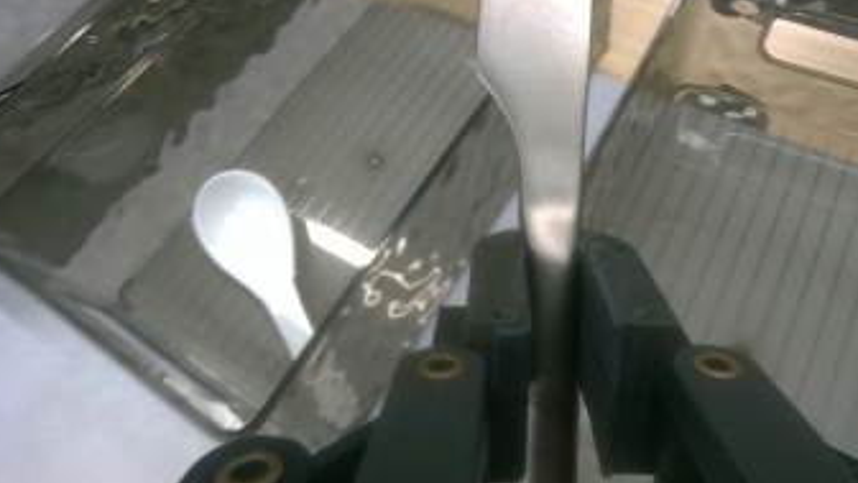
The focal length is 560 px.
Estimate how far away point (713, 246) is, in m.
0.250
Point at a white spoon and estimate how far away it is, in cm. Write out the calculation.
Pixel: (243, 228)
Opposite edges: (236, 280), (293, 233)
Size in the image = sqrt((293 - 236)^2 + (280 - 233)^2) = 74 px
True size ≈ 3.4 cm
Depth = focal length * true size / size in the image = 560 * 3.4 / 74 = 25.7 cm
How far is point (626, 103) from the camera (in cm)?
20.5
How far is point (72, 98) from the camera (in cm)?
26.0
